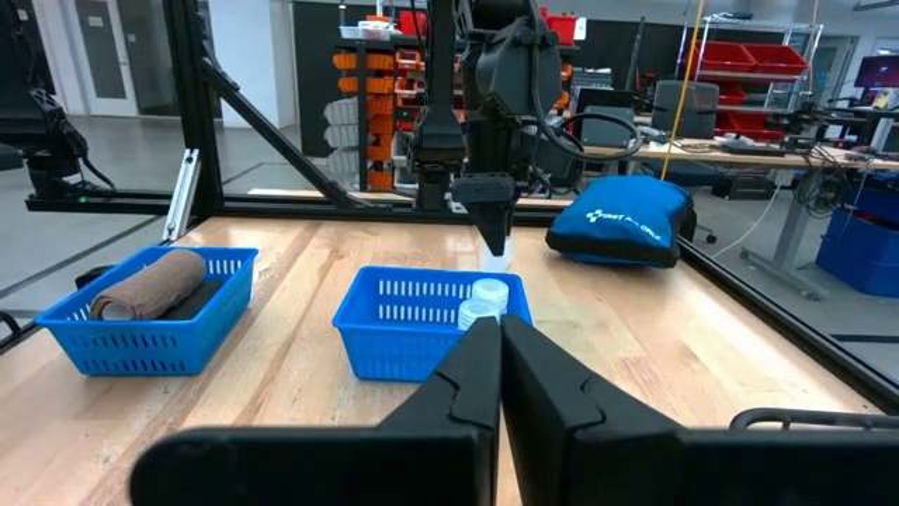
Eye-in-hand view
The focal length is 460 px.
Seen from the camera, in which direction would pushing the blue pouch sideways first bring it nearer to the brown woven roll: left or right?
Answer:
left
To stack the blue pouch on top of the brown woven roll, which way across the picture must the blue pouch be moved, left or right?
Answer:
left
If a fog effect that thickens with distance were added to this image, which of the brown woven roll or the blue pouch would look more washed out?
Answer:
the blue pouch
Suppose a depth-based mist overlay is applied to the picture. Which of the blue pouch or the brown woven roll would be hidden more by the mist?
Answer:
the blue pouch
